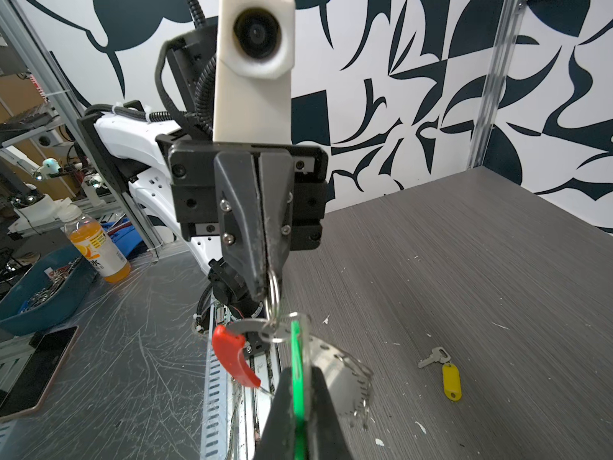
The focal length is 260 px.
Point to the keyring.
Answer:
[248, 323]

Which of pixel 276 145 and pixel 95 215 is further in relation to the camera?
pixel 95 215

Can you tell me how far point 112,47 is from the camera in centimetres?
50.4

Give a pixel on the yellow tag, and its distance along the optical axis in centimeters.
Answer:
(451, 380), 38.2 centimeters

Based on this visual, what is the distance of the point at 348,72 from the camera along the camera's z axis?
64.0 cm

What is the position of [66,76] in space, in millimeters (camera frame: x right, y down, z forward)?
(-483, -290, 510)

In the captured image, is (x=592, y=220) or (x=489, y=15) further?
(x=489, y=15)

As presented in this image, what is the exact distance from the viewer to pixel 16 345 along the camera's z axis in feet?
1.72

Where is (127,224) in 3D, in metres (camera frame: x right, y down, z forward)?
(-0.595, -0.017, 0.843)

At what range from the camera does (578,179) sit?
0.61 metres

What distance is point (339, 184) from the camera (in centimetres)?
80.6

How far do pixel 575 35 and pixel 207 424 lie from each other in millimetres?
985

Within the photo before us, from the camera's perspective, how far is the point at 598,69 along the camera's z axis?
0.54 metres

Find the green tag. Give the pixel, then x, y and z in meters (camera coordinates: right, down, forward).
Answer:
[297, 358], at (-0.003, 0.037, 0.078)

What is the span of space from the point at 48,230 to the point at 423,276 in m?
1.28

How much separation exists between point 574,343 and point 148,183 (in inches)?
28.88

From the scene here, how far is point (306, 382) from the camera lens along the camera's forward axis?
0.248 ft

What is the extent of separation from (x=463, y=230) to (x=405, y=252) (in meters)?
0.16

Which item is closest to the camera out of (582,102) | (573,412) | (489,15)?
(573,412)

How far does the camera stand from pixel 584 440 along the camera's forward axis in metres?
0.32
